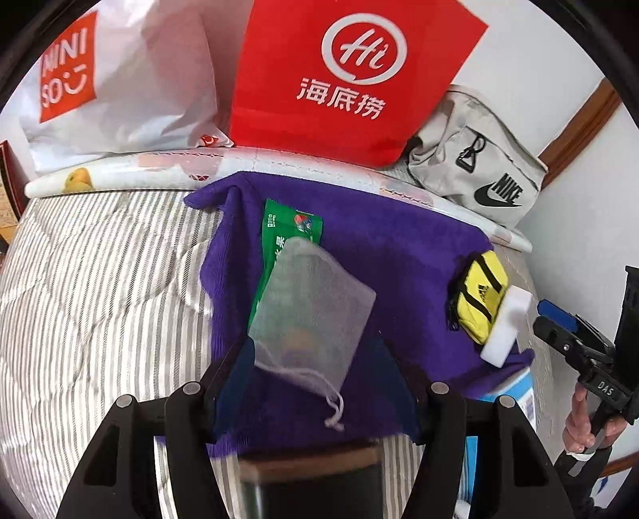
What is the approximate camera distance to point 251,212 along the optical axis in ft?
0.645

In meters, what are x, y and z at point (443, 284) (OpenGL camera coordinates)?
(0.150, -0.008, -0.262)

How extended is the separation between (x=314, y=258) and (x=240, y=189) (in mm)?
83

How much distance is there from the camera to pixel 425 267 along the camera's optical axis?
263 millimetres

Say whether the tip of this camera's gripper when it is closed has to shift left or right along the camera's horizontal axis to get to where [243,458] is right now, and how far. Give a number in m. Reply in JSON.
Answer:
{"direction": "left", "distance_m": 0.035}

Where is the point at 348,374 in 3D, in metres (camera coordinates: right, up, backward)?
(0.025, -0.074, -0.177)

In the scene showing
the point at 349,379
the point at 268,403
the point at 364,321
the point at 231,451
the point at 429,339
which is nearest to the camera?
the point at 231,451

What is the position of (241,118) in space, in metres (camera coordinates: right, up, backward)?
(-0.083, 0.178, -0.223)

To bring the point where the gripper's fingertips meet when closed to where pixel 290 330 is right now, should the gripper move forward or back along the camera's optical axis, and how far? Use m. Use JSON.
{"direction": "forward", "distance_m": 0.041}

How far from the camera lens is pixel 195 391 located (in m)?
0.070

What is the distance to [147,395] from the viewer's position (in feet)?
0.423

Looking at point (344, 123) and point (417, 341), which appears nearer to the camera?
point (417, 341)

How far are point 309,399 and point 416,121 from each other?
1.044ft

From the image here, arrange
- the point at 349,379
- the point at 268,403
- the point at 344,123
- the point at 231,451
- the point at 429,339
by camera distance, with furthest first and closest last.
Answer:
1. the point at 344,123
2. the point at 429,339
3. the point at 349,379
4. the point at 268,403
5. the point at 231,451

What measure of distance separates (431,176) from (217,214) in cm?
29.5

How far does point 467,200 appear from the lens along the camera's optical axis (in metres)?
0.315

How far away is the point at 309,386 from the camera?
0.527ft

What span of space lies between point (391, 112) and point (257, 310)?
0.846 feet

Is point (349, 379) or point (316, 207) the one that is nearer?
point (349, 379)

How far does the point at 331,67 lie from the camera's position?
0.573ft

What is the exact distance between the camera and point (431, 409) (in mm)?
67

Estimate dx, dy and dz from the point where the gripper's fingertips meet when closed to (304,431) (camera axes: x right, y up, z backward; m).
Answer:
(-0.006, -0.062, -0.001)

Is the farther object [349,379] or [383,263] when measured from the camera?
[383,263]

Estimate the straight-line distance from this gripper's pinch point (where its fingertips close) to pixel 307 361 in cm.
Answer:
4.4

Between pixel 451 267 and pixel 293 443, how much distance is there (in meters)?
0.267

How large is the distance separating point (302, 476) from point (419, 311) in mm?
192

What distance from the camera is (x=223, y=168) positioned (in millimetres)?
191
